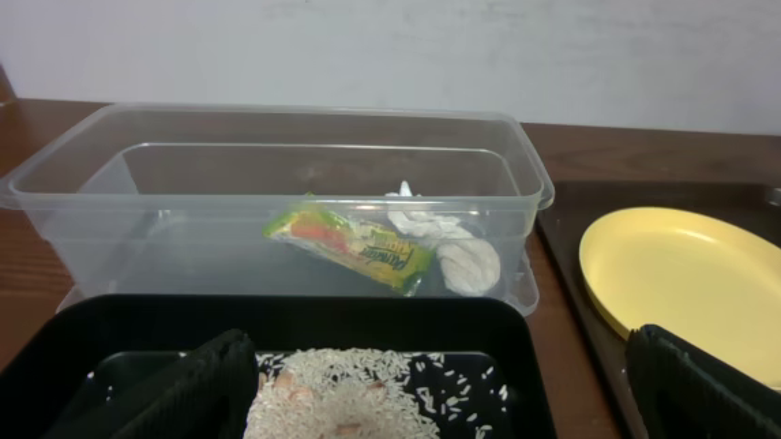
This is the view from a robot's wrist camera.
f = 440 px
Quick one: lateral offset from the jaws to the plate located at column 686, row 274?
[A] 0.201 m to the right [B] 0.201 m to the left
[A] 0.201 m to the right
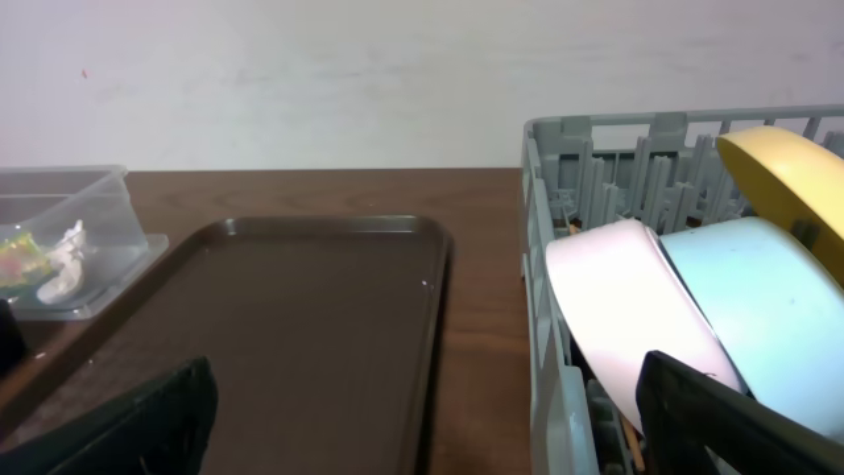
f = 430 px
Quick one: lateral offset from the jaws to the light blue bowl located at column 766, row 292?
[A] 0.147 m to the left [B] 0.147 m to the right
[B] 0.147 m to the right
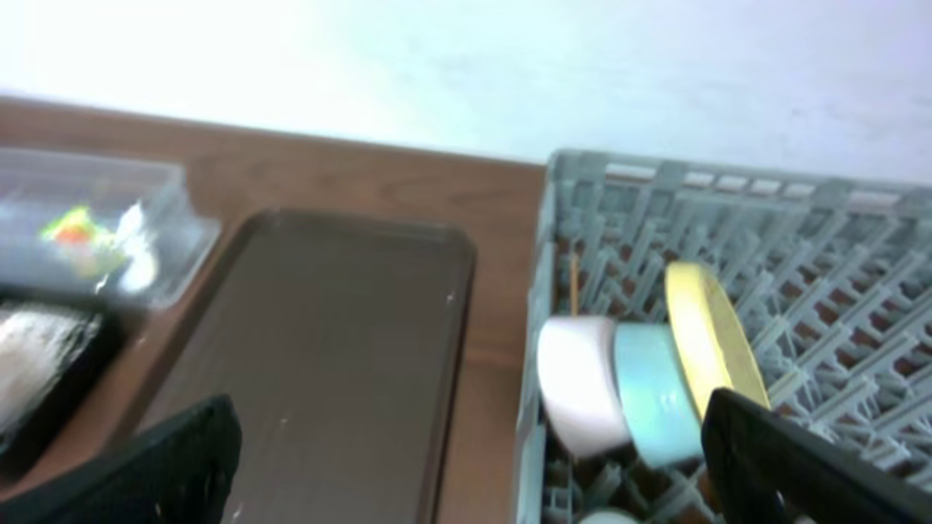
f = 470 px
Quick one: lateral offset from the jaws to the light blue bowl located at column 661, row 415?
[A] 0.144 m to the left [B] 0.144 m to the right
[B] 0.144 m to the right
